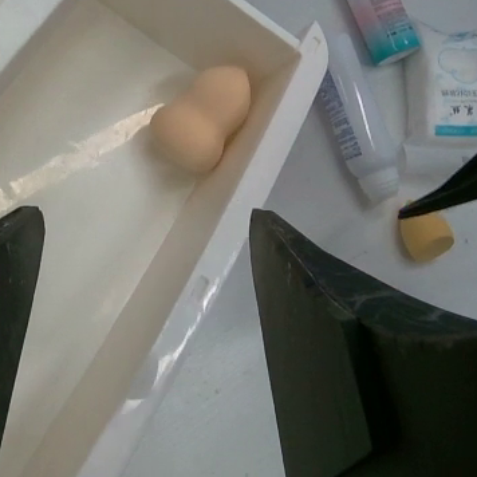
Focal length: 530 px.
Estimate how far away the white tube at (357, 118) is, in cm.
45.3
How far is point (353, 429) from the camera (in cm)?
6.9
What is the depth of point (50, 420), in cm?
23.8
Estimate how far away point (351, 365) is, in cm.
6.8
